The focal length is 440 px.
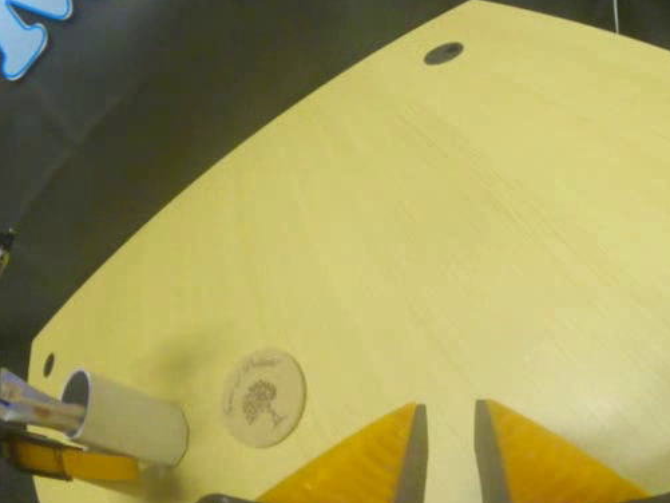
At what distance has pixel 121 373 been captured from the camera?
1.590 feet

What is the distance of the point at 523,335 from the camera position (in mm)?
229

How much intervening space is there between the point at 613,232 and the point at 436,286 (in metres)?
0.13

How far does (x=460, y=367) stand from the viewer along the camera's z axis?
0.24m

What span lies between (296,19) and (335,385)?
1.814 feet

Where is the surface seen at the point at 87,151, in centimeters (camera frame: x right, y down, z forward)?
(-42.3, -16.8, 60.9)

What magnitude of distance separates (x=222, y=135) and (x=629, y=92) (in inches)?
22.78

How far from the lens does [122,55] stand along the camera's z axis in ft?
1.71

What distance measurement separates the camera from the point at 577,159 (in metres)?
0.27

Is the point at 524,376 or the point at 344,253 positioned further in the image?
the point at 344,253

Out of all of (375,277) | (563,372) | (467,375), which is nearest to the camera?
(563,372)

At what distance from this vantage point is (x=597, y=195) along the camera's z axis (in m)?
0.25

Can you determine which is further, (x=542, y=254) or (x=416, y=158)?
(x=416, y=158)

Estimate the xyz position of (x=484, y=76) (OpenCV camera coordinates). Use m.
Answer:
(0.152, -0.214, 0.404)

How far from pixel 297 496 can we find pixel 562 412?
6.39 inches

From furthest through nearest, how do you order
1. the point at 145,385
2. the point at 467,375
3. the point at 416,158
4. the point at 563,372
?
the point at 145,385
the point at 416,158
the point at 467,375
the point at 563,372

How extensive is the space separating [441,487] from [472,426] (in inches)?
1.84

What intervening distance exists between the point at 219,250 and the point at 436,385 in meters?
0.33

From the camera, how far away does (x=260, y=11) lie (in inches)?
20.71

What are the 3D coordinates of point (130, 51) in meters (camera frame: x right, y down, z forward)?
(-0.325, -0.312, 0.519)

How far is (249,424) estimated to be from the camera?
31.2cm

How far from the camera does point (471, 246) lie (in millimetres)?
289

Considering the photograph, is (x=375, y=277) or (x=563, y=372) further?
(x=375, y=277)
